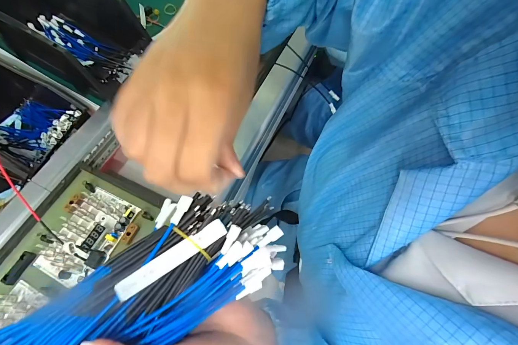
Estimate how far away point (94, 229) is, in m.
0.358
